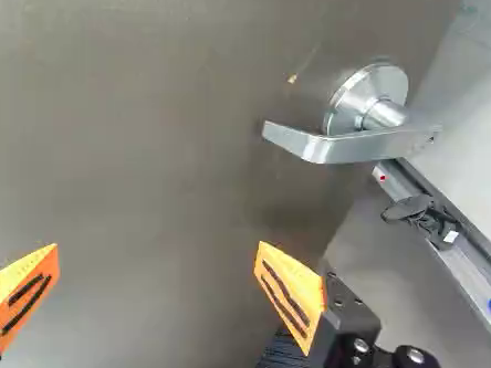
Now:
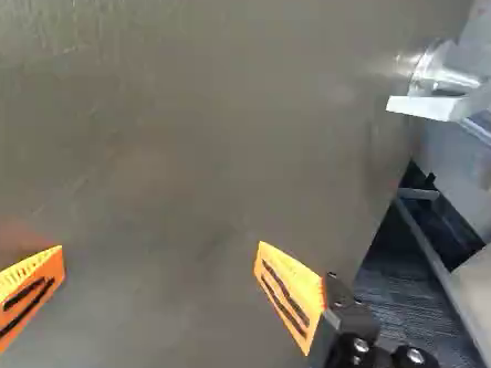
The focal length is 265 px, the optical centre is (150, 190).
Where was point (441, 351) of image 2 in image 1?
hidden
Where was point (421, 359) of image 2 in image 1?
on the gripper
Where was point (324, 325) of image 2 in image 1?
on the gripper
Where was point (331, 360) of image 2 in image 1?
on the gripper
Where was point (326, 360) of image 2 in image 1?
on the gripper
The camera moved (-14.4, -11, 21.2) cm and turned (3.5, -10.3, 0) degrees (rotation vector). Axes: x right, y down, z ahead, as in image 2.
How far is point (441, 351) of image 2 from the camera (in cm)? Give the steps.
In image 1: hidden, so can't triangulate
Estimated depth ≈ 89.2 cm
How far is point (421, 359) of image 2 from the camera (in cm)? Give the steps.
In image 1: it moves with the camera, so can't triangulate
Estimated depth ≈ 9.8 cm
